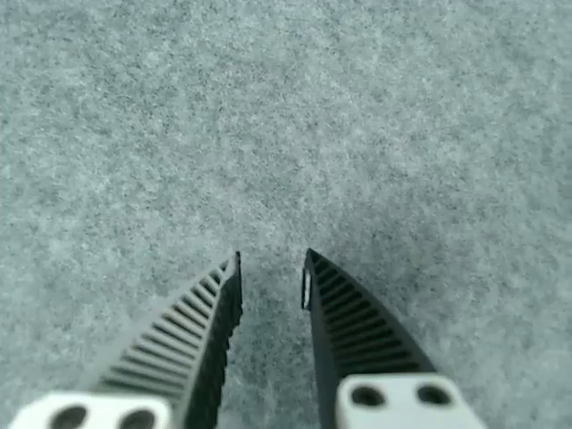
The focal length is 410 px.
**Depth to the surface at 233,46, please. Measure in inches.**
6.6 inches

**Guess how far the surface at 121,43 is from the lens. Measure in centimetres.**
16.3 centimetres

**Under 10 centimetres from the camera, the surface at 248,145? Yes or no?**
no

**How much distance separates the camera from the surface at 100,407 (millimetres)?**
66 millimetres

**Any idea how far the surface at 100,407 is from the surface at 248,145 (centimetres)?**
11.7 centimetres

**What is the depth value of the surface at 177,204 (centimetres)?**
16.2 centimetres

